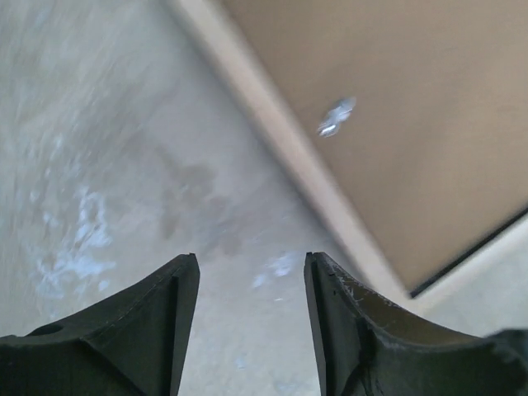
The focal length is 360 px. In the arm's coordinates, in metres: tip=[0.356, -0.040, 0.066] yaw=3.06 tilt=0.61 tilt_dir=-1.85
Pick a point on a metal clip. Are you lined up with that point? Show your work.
Metal clip: at (337, 115)
Going straight down, the gripper lands at: (244, 220)
Offset right in the picture ≈ 0.052 m
Offset up in the picture ≈ 0.059 m
Picture right, in the arm's axes = (cos(yaw), sin(yaw)) = (cos(3.06), sin(3.06)) = (-0.997, 0.082)
Picture up, in the arm's axes = (-sin(yaw), cos(yaw)) = (-0.082, -0.997)
Move = offset right × picture right + offset up × picture up = 0.052 × (-0.997, 0.082) + 0.059 × (-0.082, -0.997) = (-0.057, -0.055) m
Goal = tip + move = (0.356, -0.040) + (-0.057, -0.055) = (0.299, -0.095) m
Length of the move = √((-0.057)² + (-0.055)²) = 0.079 m
Lined up (within 0.02 m)? 0.079 ≥ 0.02, so no
